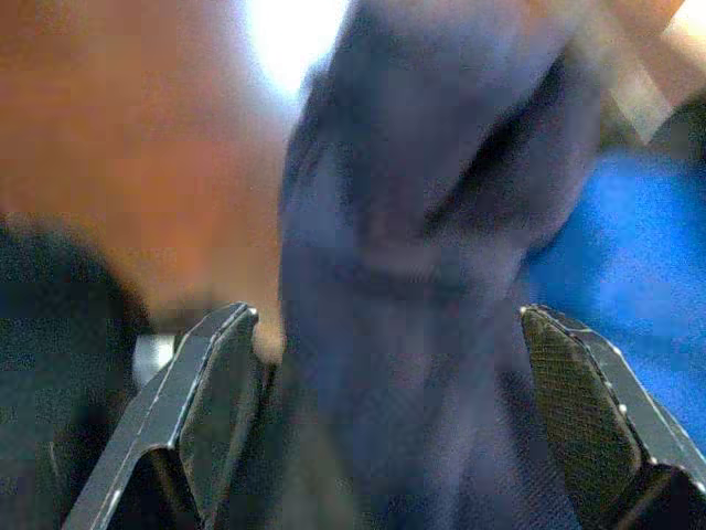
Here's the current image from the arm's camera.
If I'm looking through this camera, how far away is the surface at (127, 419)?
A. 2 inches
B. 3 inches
B
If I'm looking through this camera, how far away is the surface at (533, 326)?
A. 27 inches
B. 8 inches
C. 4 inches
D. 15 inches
C
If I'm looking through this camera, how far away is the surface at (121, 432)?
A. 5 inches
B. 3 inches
B
